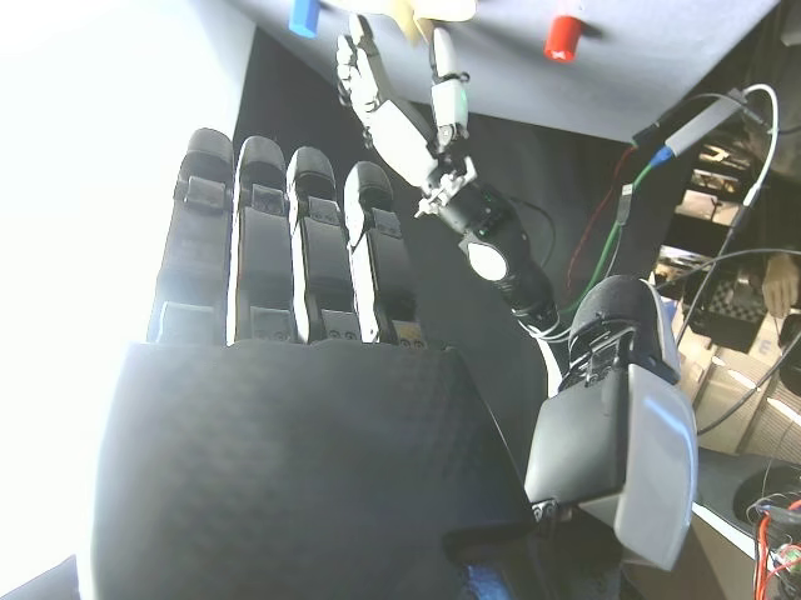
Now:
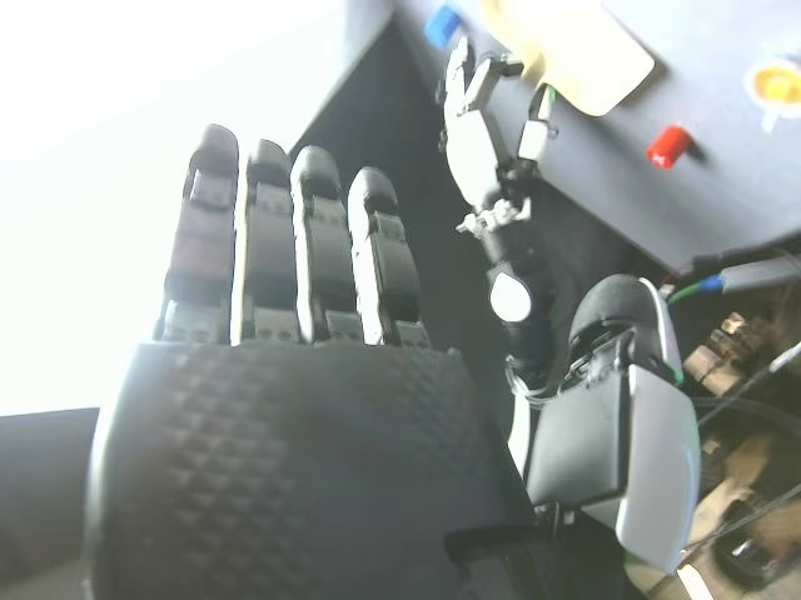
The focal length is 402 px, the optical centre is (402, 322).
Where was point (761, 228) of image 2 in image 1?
[687, 70]
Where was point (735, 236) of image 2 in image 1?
[667, 87]
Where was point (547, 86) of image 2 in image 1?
[433, 27]
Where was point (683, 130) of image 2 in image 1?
[570, 17]
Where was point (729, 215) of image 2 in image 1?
[650, 74]
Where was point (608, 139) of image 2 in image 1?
[508, 51]
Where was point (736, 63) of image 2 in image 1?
out of view
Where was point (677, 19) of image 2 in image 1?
out of view
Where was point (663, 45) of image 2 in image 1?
out of view
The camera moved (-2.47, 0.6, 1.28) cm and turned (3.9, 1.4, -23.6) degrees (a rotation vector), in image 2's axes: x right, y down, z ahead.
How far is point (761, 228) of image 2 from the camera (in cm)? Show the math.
Match in image 1: (687, 70)
Lens distortion: too large to triangulate
Depth ≈ 44.7 cm
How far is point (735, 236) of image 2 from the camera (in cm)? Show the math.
Match in image 1: (667, 87)
Lens distortion: too large to triangulate
Depth ≈ 49.9 cm
